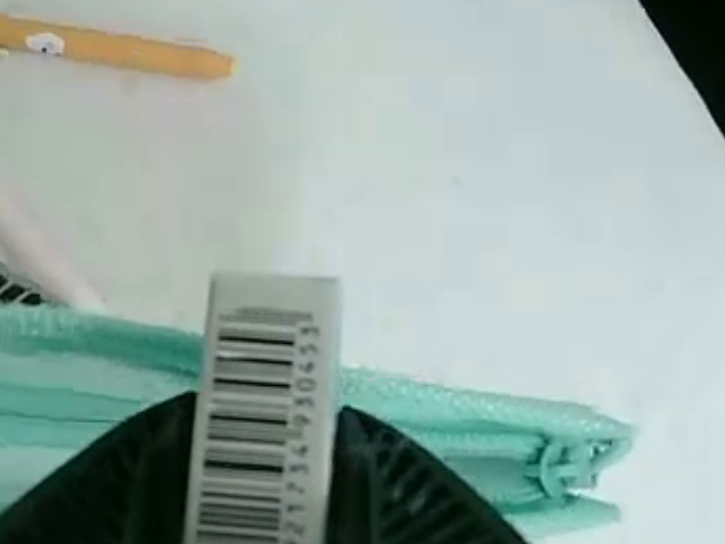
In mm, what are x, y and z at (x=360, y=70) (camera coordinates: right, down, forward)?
(-1, -85, 402)

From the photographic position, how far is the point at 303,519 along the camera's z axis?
0.378 ft

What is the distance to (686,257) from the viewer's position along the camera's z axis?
0.476 m

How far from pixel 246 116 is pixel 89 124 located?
0.208ft

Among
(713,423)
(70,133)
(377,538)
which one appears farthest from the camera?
(713,423)

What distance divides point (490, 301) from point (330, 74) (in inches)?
4.72

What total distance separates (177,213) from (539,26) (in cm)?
20.3

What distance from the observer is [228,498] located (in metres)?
0.115

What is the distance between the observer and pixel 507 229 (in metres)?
0.428

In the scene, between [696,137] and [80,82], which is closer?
[80,82]

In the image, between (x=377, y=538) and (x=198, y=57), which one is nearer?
(x=377, y=538)

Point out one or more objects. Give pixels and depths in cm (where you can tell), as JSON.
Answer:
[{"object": "teal pouch", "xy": [26, 391]}, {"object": "white barcoded stick", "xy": [265, 532], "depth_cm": 11.4}]

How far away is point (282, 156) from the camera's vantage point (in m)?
0.379

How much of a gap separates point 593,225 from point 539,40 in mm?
90

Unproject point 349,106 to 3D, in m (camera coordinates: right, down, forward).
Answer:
(-0.005, -0.070, 0.397)

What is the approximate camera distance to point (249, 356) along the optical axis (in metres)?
0.121

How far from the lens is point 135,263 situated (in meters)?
0.344

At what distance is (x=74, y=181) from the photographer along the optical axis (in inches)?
13.28
